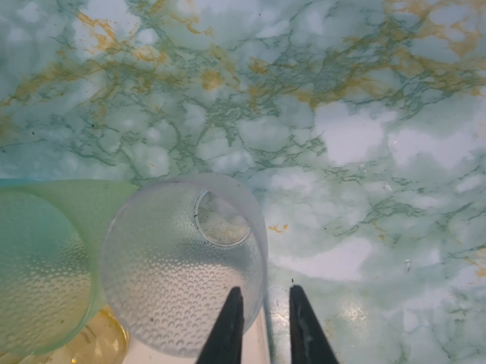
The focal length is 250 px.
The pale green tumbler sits 14.3 centimeters from the gripper's fingertips.
